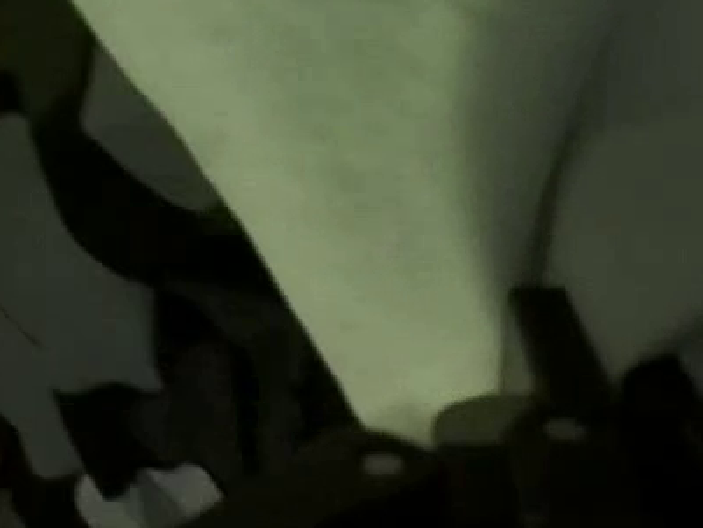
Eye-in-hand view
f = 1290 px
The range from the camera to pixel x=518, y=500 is 11.5 centimeters.
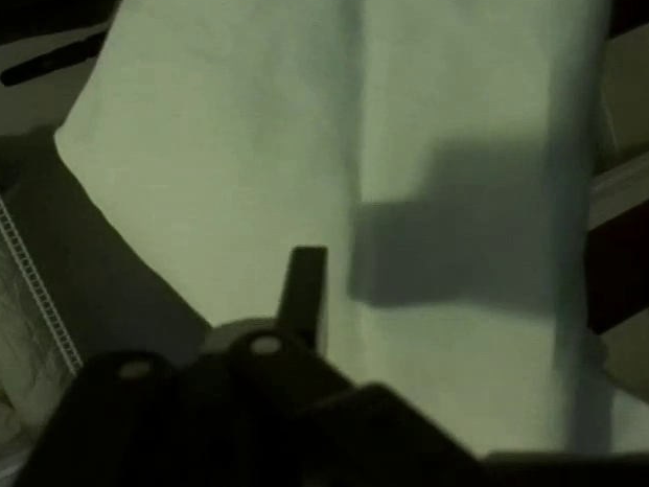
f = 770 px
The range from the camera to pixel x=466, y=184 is 15.2 centimeters.
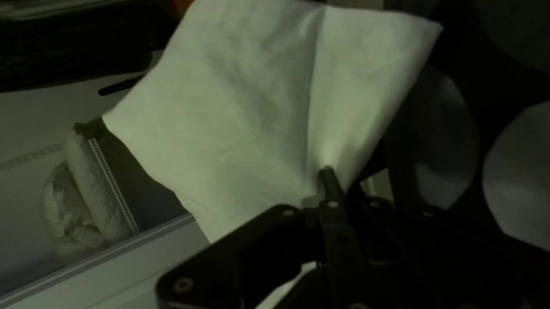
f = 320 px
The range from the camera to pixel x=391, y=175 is 25.2 centimeters.
